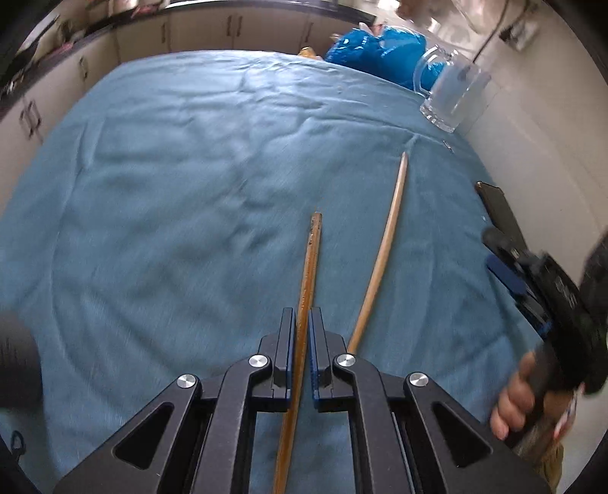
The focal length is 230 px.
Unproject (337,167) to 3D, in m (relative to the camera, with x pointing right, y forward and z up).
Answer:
(0.031, 0.195, 0.077)

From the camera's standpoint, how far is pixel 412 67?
0.404 meters

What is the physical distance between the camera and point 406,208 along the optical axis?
195 mm

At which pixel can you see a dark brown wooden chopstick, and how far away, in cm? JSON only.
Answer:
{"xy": [314, 243], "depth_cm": 15.4}

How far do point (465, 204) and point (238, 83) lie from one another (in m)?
0.323

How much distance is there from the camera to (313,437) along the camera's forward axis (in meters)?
0.103

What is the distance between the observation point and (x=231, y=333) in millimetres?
120

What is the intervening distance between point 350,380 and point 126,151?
9.41 inches

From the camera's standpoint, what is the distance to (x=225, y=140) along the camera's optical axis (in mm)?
181

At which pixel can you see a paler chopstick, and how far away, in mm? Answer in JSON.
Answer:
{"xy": [388, 236], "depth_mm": 172}

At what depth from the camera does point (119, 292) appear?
0.110m

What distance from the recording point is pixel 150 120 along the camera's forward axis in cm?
17.5

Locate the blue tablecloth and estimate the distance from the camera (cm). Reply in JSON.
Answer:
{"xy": [171, 190], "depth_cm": 14.8}

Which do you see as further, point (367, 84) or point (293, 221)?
point (367, 84)

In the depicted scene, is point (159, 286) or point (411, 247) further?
point (411, 247)

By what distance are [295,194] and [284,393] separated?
5.44 inches

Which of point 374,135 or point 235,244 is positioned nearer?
point 235,244

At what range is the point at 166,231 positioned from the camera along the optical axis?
0.443ft

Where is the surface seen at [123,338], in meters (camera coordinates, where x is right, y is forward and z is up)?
(-0.104, 0.100, -0.050)

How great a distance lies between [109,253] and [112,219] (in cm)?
2.9

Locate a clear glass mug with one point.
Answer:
[452,95]
